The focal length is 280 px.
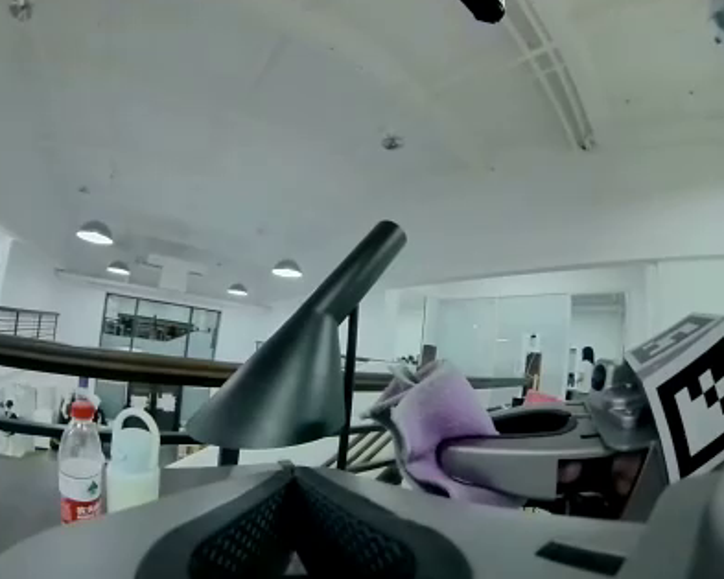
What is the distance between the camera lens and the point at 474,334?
503.3cm

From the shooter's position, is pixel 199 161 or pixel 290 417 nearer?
pixel 290 417

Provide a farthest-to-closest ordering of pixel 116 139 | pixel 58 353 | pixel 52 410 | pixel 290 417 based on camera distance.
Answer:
pixel 52 410, pixel 116 139, pixel 58 353, pixel 290 417

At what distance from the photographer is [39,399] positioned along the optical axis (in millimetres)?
2658

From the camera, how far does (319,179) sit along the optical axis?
3.732 metres

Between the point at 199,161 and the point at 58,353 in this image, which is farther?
the point at 199,161

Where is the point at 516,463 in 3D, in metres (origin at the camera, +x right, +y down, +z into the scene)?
(0.094, 0.096, 0.139)

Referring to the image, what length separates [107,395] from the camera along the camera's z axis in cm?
467.9

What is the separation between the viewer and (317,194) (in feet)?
13.145

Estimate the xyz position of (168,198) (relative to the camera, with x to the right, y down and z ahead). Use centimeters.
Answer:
(-289.9, -152.5, 357.9)

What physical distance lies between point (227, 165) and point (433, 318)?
4417 millimetres

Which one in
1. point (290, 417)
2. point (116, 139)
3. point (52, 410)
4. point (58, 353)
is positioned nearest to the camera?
point (290, 417)

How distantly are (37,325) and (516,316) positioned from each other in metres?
8.875

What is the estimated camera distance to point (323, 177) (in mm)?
3705

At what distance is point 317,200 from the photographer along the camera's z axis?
13.544ft

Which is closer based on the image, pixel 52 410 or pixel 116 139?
pixel 116 139

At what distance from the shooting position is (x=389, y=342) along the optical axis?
466.4 centimetres

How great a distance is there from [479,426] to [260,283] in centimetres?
688.8

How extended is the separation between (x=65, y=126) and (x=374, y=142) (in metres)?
3.641

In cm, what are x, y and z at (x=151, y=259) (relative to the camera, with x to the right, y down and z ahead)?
(-450.0, -80.1, 496.7)

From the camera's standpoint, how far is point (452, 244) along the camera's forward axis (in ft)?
12.573

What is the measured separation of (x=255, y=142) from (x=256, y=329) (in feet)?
18.768

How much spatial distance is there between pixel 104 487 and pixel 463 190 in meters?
4.378
